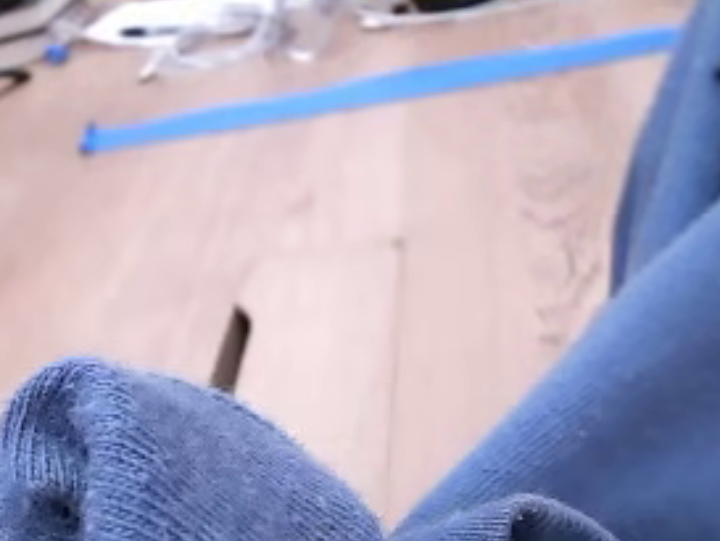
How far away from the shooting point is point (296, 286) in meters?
0.44

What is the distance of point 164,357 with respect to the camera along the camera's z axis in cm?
41.0

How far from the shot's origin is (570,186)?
471 millimetres

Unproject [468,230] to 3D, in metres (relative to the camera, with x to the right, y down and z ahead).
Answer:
(0.052, -0.019, 0.453)

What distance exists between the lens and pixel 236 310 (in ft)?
1.43

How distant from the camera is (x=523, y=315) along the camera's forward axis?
383 millimetres

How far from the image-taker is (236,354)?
40.5 centimetres

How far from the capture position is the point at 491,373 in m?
0.35

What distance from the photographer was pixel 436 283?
16.47 inches

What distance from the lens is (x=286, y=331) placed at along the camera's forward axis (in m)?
0.41
